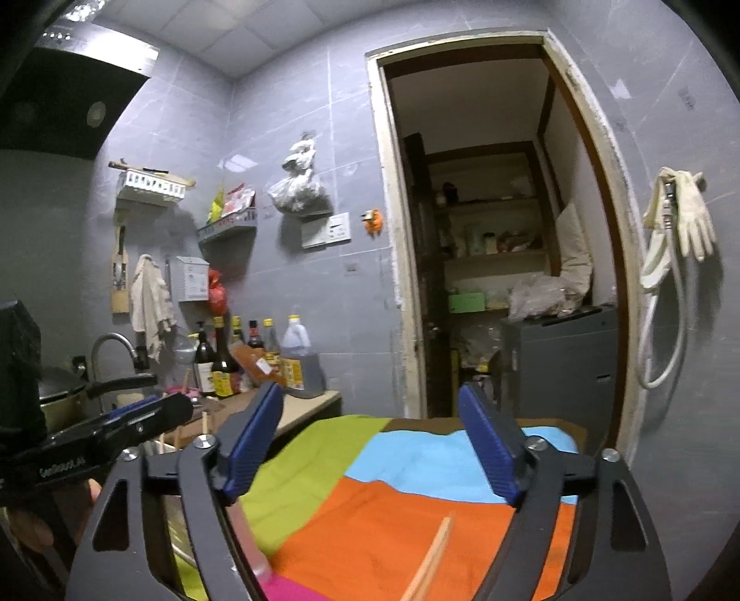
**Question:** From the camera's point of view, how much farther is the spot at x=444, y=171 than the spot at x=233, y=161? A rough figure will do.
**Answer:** 912 mm

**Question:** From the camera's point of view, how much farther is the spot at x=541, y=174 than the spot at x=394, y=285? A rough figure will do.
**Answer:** 771 mm

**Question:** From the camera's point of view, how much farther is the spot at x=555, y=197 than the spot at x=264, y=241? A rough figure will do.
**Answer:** 538 mm

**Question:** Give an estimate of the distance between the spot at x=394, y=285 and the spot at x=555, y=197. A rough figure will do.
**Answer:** 1545 mm

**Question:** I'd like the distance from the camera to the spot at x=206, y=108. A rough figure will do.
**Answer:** 930 mm

